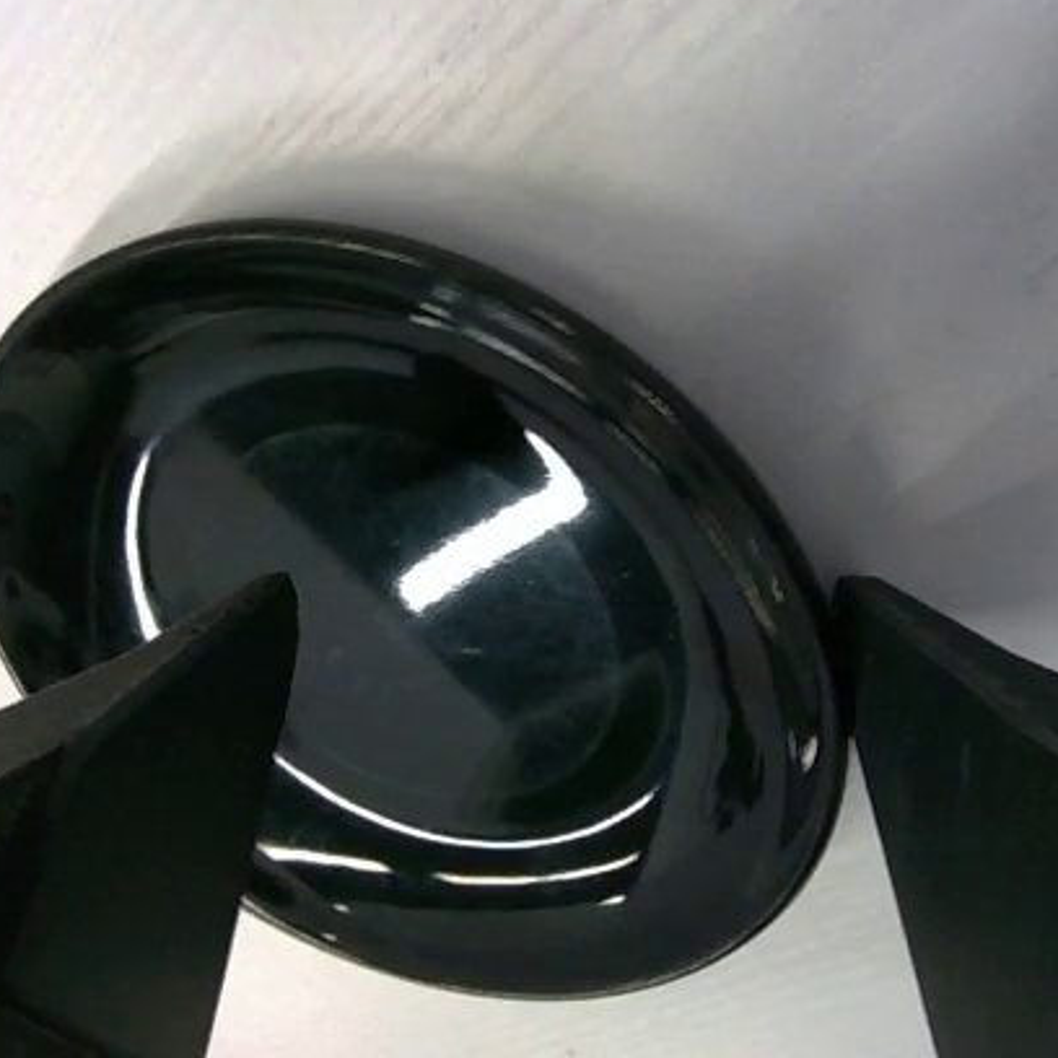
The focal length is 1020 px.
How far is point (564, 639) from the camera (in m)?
0.15
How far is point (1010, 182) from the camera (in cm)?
11.1
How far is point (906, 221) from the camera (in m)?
0.12
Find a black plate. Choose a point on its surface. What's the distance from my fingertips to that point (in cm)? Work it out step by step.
Where the fingertips would meet: at (564, 603), depth ≈ 14.9 cm
Black plate: at (556, 779), depth ≈ 16.9 cm
Ahead = object depth - fingertip depth = 16.9 - 14.9 = 2.0 cm
Right of the fingertips ≈ -0.2 cm
Down from the fingertips ≈ 3.2 cm
Total distance = √(ahead² + right² + down²) = √(2.0² + (-0.2)² + 3.2²) = 3.8 cm
